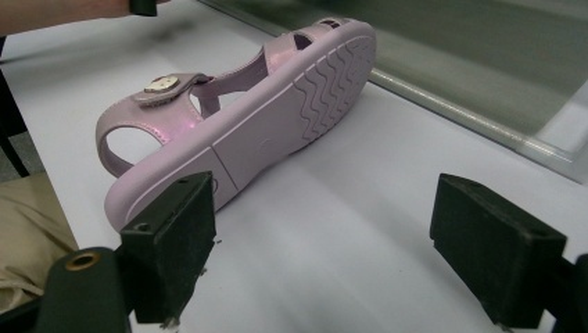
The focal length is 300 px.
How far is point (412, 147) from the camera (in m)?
0.190
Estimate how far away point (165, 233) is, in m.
0.066
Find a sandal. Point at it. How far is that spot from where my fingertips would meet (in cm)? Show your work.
Where the fingertips would meet: pixel (317, 183), depth ≈ 11.2 cm
Sandal: pixel (303, 79), depth ≈ 14.7 cm
Forward = object depth - fingertip depth = 14.7 - 11.2 = 3.5 cm
Right of the fingertips ≈ -0.4 cm
Down from the fingertips ≈ -4.9 cm
Total distance = √(forward² + right² + down²) = √(3.5² + (-0.4)² + (-4.9)²) = 6.0 cm
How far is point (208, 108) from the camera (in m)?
0.198
